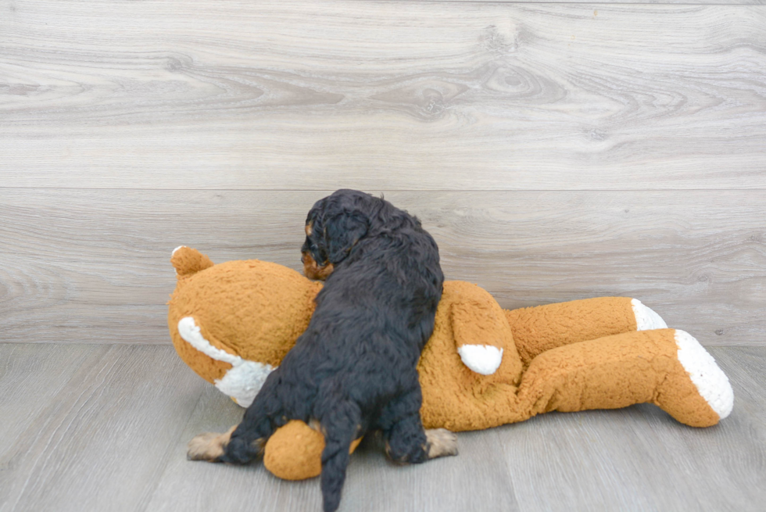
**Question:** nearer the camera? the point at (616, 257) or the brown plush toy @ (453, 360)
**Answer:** The brown plush toy @ (453, 360).

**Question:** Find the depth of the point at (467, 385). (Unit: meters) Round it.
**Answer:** 0.89 m.

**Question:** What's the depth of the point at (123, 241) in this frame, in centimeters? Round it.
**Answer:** 106 cm.

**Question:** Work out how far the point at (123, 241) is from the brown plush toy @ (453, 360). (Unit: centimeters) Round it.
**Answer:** 52 cm.

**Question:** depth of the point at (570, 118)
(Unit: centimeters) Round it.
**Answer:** 102 cm.

